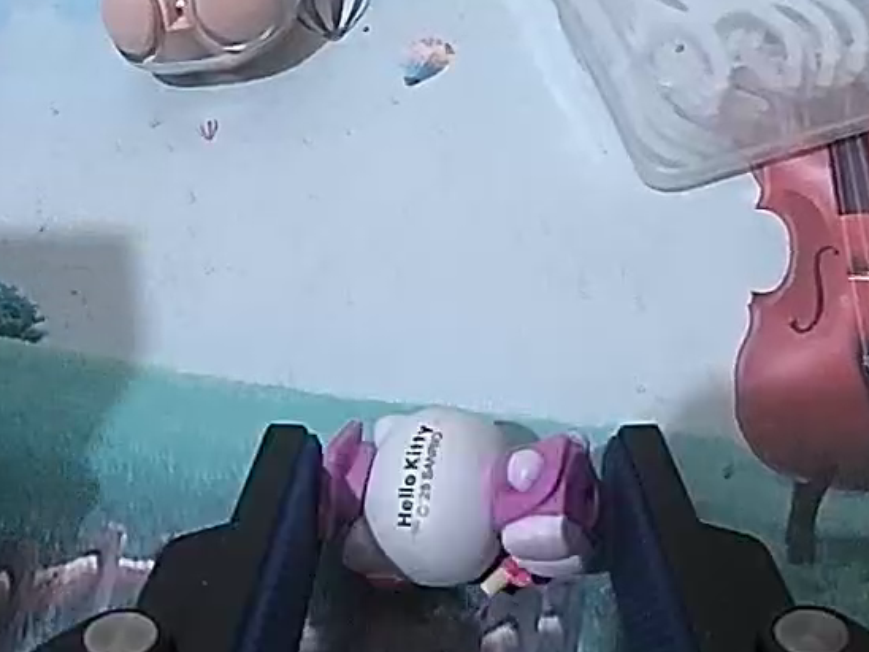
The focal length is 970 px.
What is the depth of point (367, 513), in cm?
11.1
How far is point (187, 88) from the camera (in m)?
0.20
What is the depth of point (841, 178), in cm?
15.8
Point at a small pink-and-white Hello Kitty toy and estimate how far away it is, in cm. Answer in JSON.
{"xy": [433, 500], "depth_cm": 11.0}
